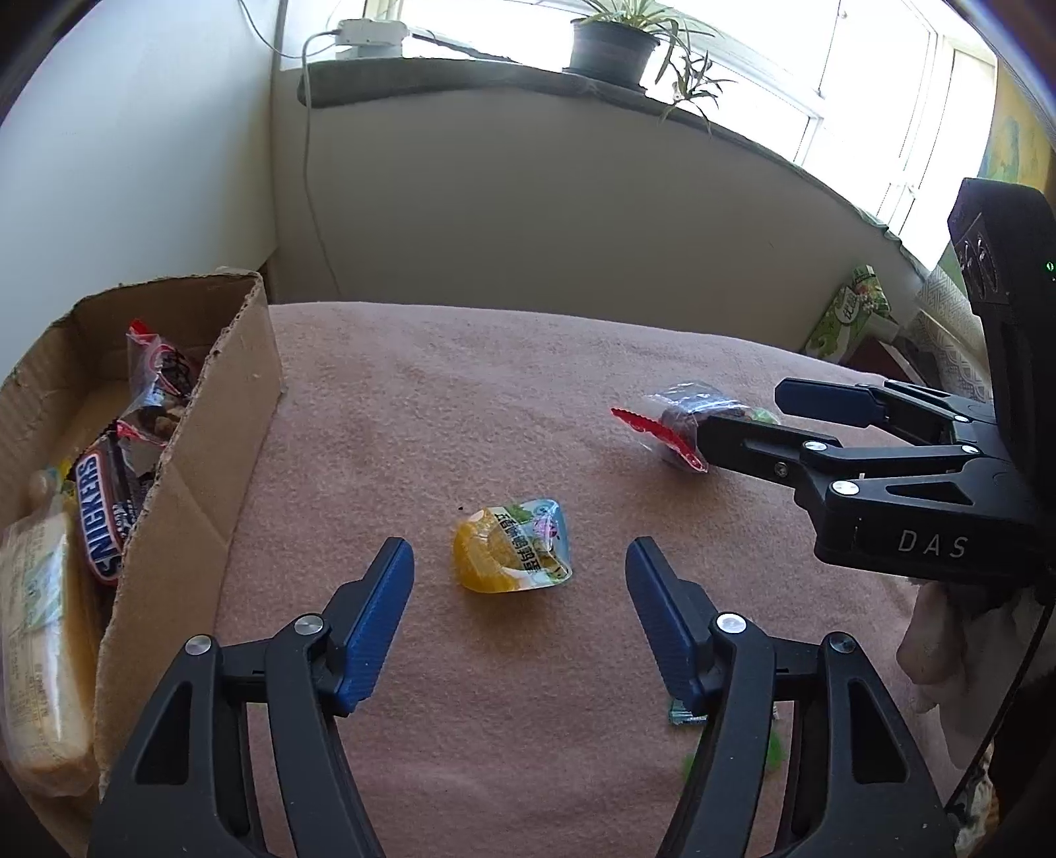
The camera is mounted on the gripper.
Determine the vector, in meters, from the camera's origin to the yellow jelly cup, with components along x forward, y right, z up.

(0.131, -0.002, -0.040)

